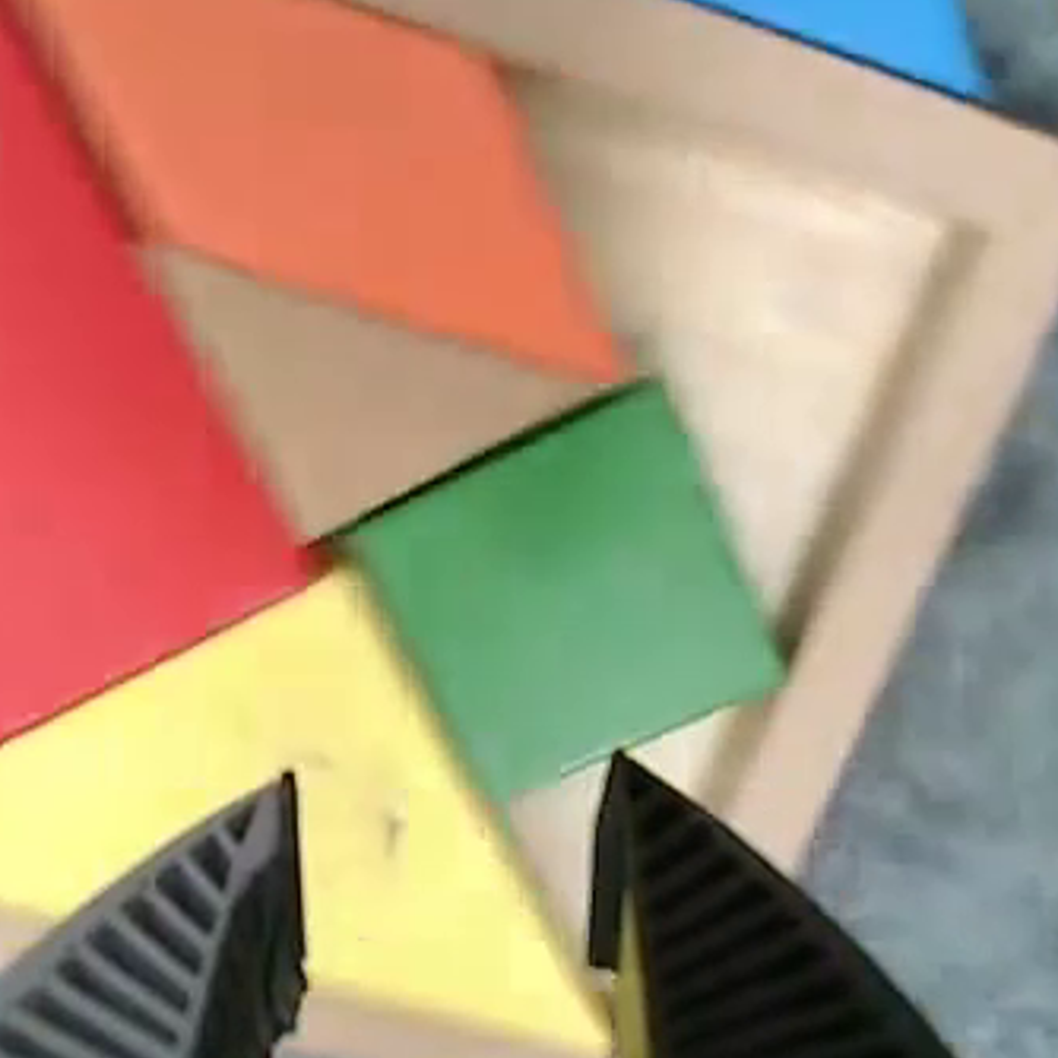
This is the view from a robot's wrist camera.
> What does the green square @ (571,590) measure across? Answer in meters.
0.034 m.
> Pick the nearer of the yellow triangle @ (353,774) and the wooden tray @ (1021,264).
The wooden tray.
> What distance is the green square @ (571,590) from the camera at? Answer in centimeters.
14.4 cm.
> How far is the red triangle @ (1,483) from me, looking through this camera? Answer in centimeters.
14.1 cm.
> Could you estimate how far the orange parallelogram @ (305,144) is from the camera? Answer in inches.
4.9 in.
